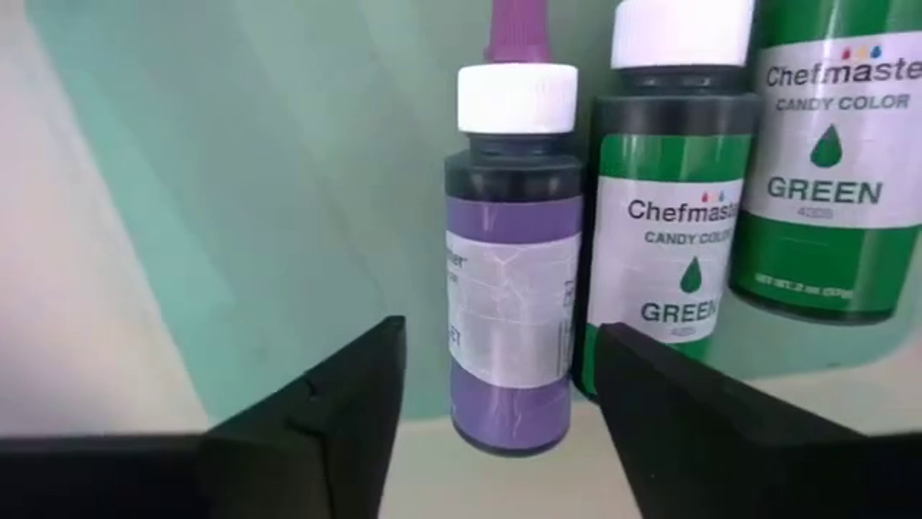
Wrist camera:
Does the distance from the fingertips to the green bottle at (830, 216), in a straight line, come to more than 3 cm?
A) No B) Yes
B
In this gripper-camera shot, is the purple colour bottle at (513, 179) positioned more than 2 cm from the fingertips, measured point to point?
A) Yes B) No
A
